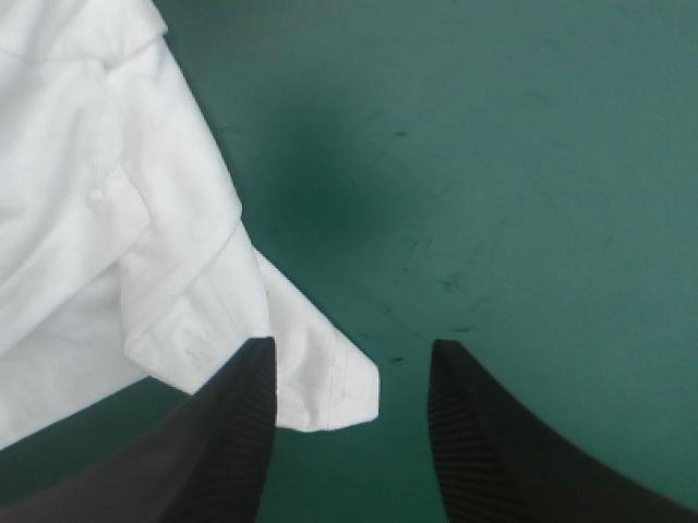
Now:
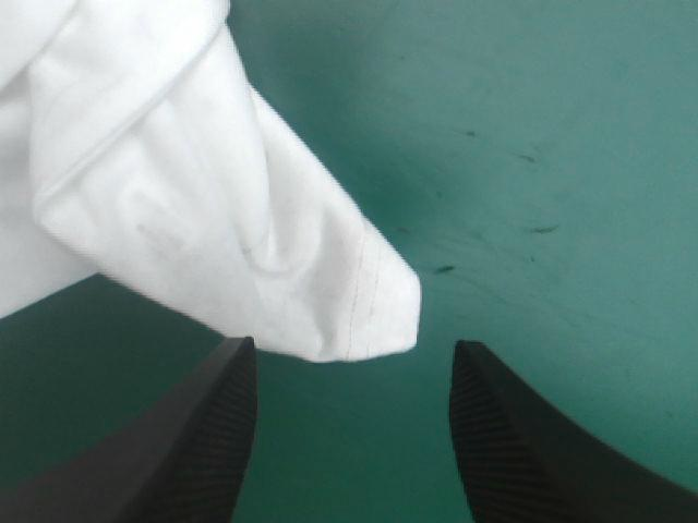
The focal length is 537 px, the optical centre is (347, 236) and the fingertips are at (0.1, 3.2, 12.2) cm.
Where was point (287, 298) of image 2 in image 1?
[283, 387]
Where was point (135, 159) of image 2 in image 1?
[184, 310]
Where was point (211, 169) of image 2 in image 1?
[231, 309]
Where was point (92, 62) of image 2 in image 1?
[159, 256]
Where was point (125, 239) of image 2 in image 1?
[178, 359]
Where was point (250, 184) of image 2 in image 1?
[256, 315]
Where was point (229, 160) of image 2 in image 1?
[243, 302]
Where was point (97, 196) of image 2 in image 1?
[161, 335]
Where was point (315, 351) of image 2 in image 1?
[304, 424]
